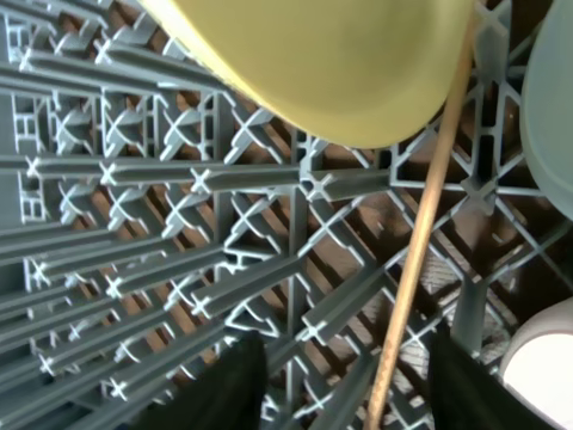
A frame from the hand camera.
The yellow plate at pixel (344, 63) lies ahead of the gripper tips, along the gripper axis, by 0.052 m.
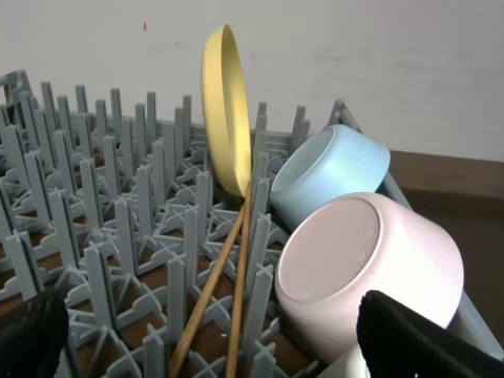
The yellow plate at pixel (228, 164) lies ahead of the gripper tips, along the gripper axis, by 0.224 m.
